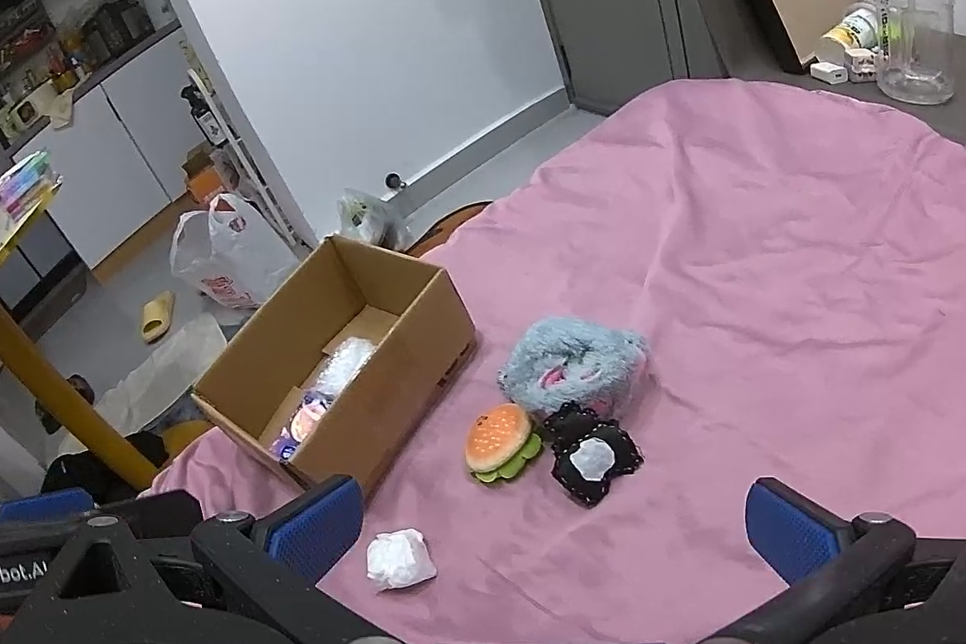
**How wide is the fluffy blue-grey plush, so I know how far to open the claw? Reply in plain English.**
6.0 cm

**What is the longest measurement of the fluffy blue-grey plush? Reply in plain English.**
It measures roughly 8.4 cm.

**For this image, determine the depth of the cardboard box seen at x=385, y=297. Reply in plain English.**
About 55.0 cm.

**How far off is the pink bedsheet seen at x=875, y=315 from whoever took this picture? Reply in plain English.**
Its depth is about 40.9 cm.

